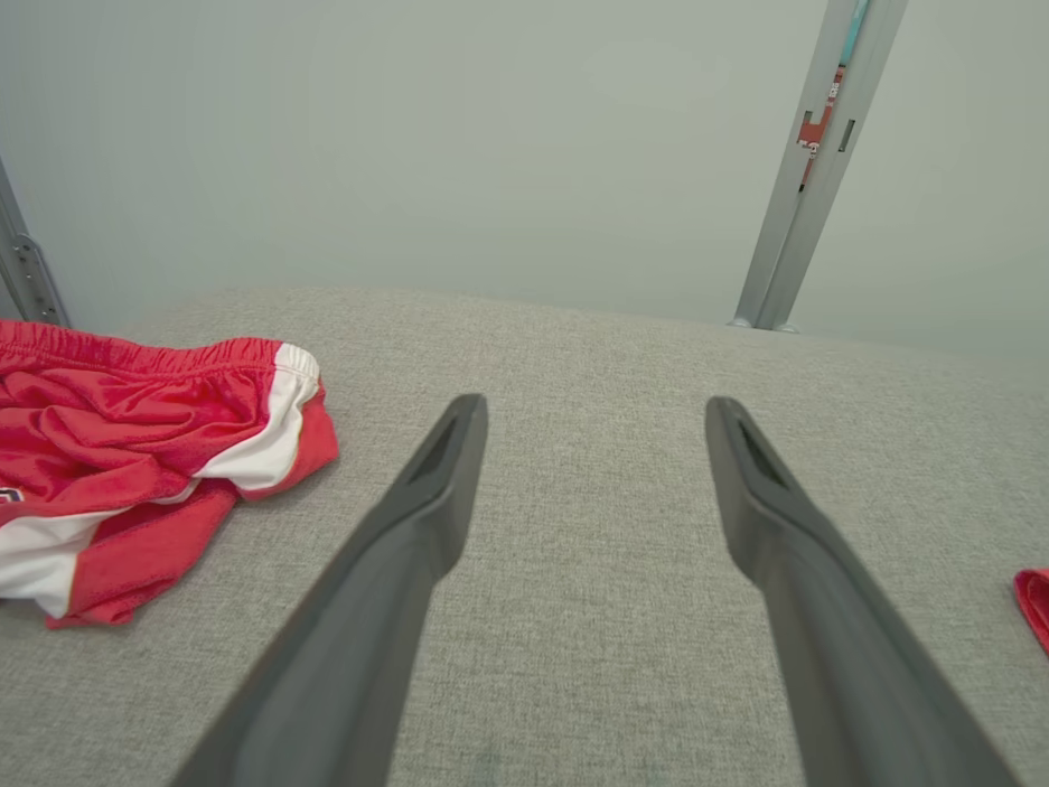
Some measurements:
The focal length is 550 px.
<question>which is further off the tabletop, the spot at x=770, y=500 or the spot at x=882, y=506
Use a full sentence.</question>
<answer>Of the spot at x=770, y=500 and the spot at x=882, y=506, the spot at x=770, y=500 is higher.</answer>
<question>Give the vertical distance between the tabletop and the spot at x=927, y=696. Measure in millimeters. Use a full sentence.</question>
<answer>The spot at x=927, y=696 is 131mm above the tabletop.</answer>
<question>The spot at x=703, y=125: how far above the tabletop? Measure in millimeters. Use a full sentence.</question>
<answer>Measured up from the tabletop, the spot at x=703, y=125 is at 83mm.</answer>
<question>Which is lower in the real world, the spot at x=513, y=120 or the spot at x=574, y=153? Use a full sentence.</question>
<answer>Of the spot at x=513, y=120 and the spot at x=574, y=153, the spot at x=574, y=153 is lower.</answer>
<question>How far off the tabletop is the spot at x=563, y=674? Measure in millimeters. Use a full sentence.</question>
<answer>Relative to the tabletop, the height of the spot at x=563, y=674 is 0mm.</answer>
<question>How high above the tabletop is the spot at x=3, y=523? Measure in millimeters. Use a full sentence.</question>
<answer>Measured up from the tabletop, the spot at x=3, y=523 is at 32mm.</answer>
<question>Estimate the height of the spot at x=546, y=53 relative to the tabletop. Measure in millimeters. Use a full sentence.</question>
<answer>Measured up from the tabletop, the spot at x=546, y=53 is at 136mm.</answer>
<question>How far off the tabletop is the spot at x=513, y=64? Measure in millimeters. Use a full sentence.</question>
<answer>Relative to the tabletop, the height of the spot at x=513, y=64 is 122mm.</answer>
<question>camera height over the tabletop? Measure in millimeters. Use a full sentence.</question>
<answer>The lens's height over the tabletop is 186mm.</answer>
